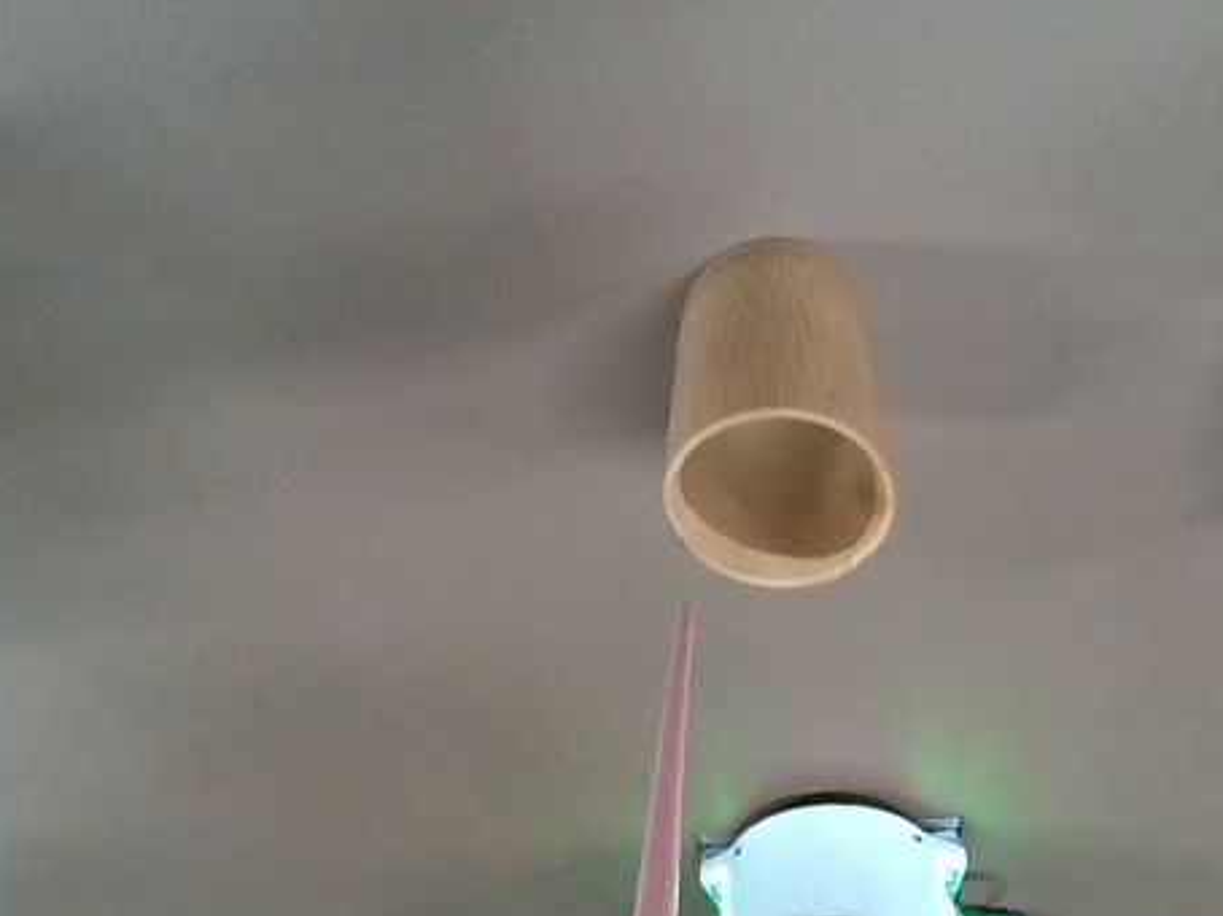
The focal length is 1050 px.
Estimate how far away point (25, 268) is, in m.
0.45
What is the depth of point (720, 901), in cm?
75.3
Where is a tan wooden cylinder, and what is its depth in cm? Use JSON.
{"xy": [779, 494], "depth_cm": 42.4}
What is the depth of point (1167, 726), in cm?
64.3
